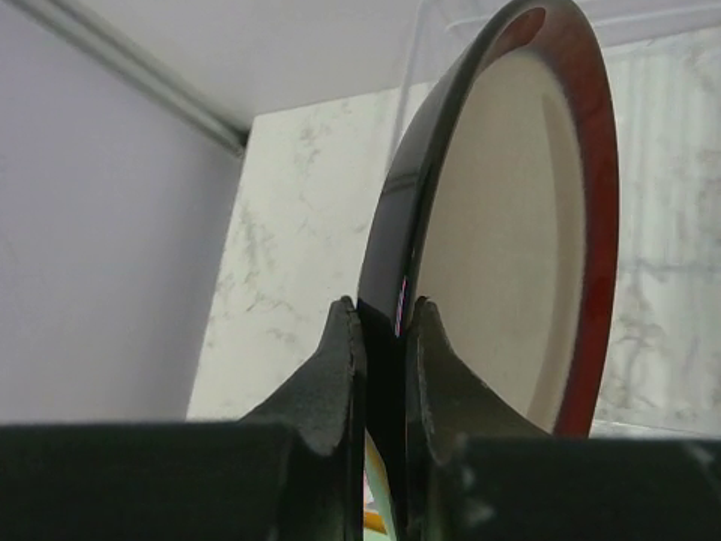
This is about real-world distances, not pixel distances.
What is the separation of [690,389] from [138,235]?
0.54m

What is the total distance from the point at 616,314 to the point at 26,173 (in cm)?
51.9

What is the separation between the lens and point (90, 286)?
1.963 feet

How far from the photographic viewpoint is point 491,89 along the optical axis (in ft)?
0.59

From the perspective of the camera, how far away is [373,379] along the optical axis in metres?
0.10

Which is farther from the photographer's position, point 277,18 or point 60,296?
point 60,296

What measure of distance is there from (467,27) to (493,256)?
38.0cm

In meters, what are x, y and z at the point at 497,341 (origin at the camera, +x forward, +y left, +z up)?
(0.207, -0.049, -0.025)

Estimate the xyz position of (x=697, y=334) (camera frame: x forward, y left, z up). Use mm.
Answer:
(398, -236, -45)

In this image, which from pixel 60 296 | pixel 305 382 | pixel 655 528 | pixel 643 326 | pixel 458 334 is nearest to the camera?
pixel 655 528

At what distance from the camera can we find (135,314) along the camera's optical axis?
64.2cm

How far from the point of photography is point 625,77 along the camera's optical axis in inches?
19.01

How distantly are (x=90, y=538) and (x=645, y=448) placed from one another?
0.03m

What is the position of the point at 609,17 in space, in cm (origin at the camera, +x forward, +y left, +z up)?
(46.3, -20.6, 21.0)

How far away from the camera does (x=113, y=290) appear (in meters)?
0.62

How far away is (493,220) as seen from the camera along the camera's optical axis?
0.19 metres

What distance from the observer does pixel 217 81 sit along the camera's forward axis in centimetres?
65.7

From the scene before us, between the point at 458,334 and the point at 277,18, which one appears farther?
the point at 277,18

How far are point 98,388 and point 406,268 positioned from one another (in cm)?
56.7

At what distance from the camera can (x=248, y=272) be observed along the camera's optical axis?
0.64m

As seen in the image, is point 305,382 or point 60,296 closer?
point 305,382

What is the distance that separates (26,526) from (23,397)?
1.931 ft

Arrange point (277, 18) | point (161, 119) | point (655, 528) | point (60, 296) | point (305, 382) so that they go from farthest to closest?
point (161, 119)
point (60, 296)
point (277, 18)
point (305, 382)
point (655, 528)
